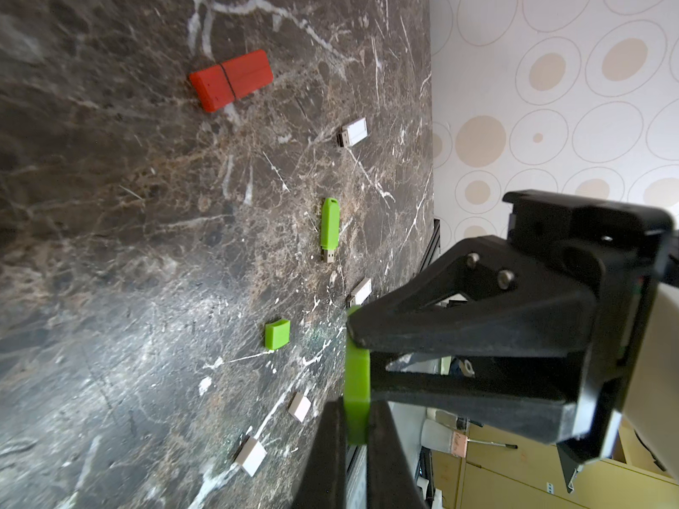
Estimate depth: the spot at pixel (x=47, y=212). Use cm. roughly 10.7 centimetres
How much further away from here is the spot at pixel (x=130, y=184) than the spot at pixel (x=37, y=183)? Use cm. roughly 2.4 centimetres
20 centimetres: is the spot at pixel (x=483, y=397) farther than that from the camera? no
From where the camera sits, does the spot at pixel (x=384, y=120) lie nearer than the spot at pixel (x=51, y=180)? no
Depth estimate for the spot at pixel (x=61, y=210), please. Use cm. roughly 11.0 centimetres
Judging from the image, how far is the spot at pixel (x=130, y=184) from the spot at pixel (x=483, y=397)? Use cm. roughly 16.6 centimetres
